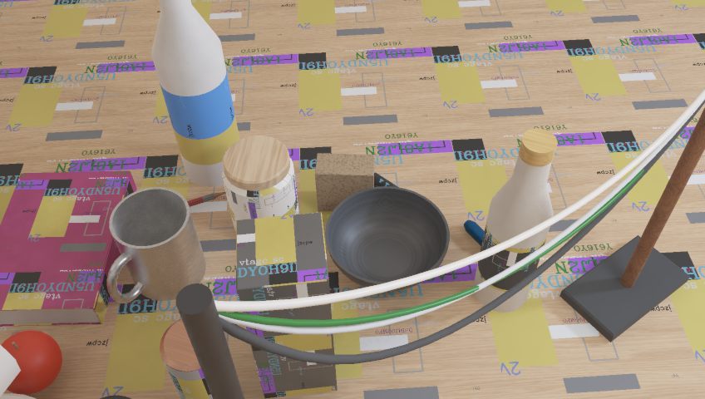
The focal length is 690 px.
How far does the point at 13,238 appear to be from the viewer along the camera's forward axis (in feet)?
2.581

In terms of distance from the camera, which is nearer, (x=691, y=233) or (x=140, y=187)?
(x=691, y=233)

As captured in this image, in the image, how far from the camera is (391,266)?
2.588 ft

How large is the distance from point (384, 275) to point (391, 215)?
78 mm

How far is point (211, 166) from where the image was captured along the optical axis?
0.851 m

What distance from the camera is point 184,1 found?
0.706 m

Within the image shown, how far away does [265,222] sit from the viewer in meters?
0.585

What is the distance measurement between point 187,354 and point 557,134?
58.4 centimetres

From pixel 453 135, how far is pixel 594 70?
25.6 cm

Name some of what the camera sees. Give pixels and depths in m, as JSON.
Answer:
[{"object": "mug", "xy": [162, 259], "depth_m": 0.714}, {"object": "book", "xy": [59, 247], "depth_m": 0.778}]

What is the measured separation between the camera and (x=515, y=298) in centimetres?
73.2

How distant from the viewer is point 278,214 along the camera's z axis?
77.8 cm

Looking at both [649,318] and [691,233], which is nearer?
[649,318]

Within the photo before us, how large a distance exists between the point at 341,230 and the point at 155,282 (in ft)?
0.698

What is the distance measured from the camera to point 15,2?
1153 millimetres

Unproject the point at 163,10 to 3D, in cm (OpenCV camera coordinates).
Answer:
(-19.4, -19.4, 71.1)

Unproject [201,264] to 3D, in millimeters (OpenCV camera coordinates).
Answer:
(-169, 73, 777)

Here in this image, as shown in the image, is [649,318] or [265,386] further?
[649,318]
